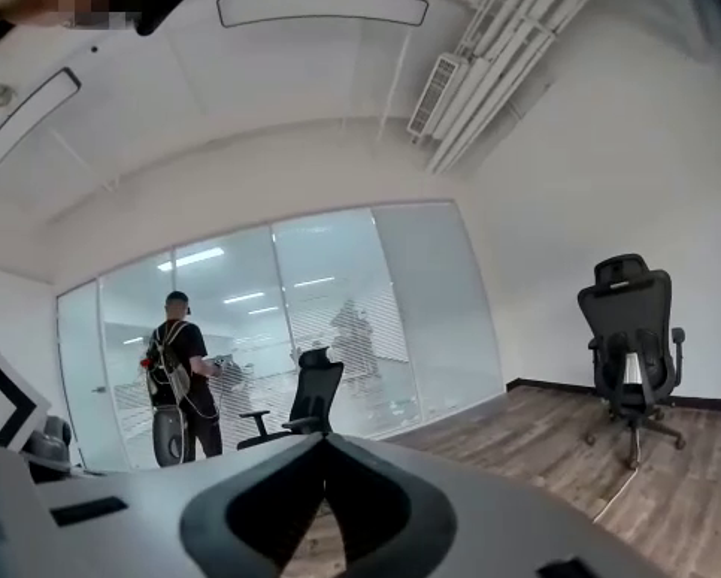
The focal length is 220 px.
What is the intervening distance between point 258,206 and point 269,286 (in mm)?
836

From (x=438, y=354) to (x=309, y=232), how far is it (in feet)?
5.585

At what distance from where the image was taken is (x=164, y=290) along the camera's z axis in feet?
5.596

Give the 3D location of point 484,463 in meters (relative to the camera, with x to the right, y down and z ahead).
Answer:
(0.838, 1.073, 1.120)

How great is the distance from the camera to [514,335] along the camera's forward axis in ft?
7.305

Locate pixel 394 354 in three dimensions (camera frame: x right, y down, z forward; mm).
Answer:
(322, 593, 2006)

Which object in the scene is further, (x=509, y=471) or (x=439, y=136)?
(x=439, y=136)

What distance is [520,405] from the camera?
5.689ft

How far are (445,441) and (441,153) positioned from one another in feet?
9.040

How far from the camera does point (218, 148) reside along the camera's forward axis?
2.152 metres

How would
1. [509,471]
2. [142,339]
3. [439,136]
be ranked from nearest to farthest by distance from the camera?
[509,471] < [142,339] < [439,136]

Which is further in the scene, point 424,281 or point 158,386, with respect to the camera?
point 424,281

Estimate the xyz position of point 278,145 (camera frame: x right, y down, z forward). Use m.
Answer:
(-0.877, -1.661, 2.290)

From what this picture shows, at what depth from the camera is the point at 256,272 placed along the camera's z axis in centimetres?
193.4

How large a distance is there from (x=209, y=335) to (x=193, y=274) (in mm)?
627

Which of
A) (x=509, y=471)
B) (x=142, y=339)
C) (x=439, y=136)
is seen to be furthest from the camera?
(x=439, y=136)

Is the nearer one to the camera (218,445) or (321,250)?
(218,445)

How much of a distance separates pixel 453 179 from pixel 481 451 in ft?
9.202

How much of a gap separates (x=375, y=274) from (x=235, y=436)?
1.990 m

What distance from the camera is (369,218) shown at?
7.530 ft

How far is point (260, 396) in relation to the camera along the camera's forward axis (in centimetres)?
167.5

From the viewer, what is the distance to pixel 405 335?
2.068 metres

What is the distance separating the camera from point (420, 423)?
6.214 ft
